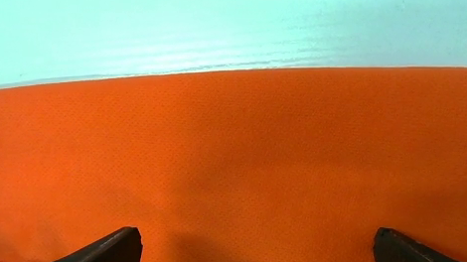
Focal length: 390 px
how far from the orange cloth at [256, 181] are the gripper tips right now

22 mm

